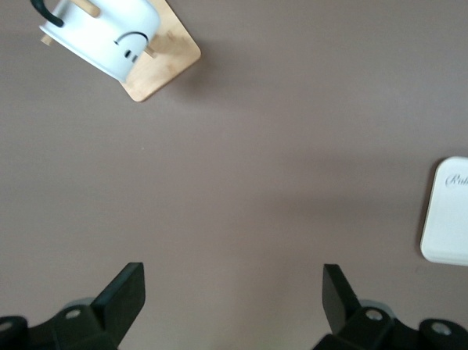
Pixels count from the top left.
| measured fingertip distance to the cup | 27.1 cm |
